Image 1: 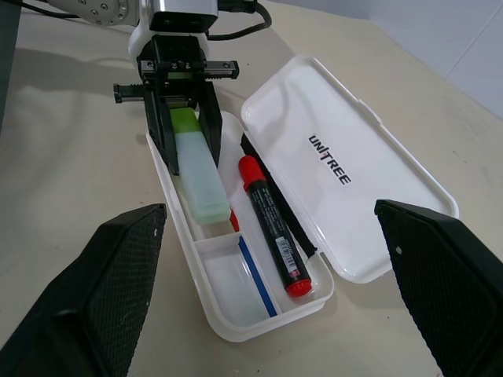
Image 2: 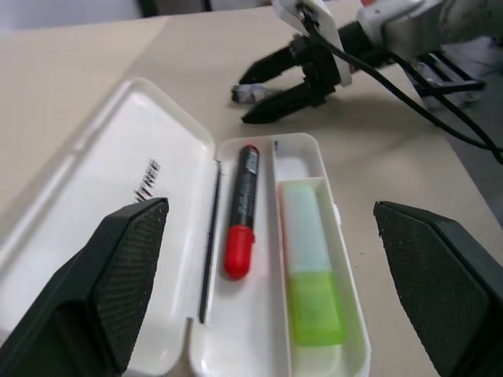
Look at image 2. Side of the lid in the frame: left.
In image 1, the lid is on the right.
